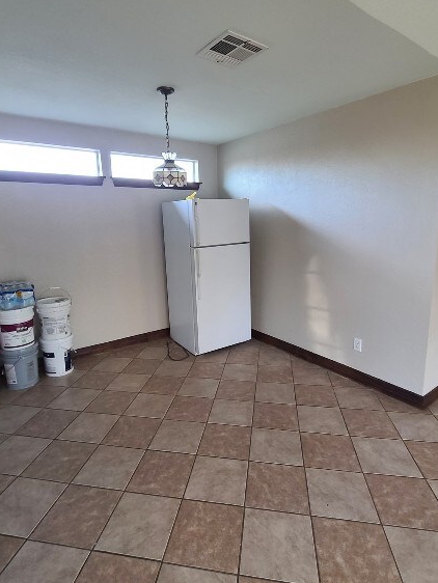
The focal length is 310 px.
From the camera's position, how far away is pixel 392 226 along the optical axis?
7.94ft

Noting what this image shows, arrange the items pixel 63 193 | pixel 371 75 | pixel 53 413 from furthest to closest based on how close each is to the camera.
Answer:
1. pixel 63 193
2. pixel 53 413
3. pixel 371 75

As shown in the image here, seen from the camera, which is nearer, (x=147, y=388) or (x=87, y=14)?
(x=87, y=14)

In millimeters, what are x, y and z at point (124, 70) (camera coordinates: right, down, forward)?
(-615, -1442, 1947)

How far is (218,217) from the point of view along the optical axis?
10.7ft

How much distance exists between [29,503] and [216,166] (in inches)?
153

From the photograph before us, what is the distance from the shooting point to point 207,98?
243cm

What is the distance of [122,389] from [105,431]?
58 cm

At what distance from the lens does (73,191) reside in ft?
10.6

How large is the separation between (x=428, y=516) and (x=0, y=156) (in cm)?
414

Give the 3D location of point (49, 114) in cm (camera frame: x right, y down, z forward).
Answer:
(-158, -166, 282)

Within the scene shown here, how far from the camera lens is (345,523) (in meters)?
1.59

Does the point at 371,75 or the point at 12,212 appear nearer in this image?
the point at 371,75

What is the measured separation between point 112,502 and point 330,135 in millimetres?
3166

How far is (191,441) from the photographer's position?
2.18m

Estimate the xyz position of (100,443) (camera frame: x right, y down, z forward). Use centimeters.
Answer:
(-81, 103, 219)

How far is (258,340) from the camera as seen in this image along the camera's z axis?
13.0 feet

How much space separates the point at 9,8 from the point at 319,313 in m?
3.05

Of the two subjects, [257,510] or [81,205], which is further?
[81,205]

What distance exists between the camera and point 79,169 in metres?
3.29

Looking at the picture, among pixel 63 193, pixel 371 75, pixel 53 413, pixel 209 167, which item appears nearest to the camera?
pixel 371 75

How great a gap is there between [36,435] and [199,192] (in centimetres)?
315

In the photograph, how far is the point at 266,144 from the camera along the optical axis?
11.1 feet
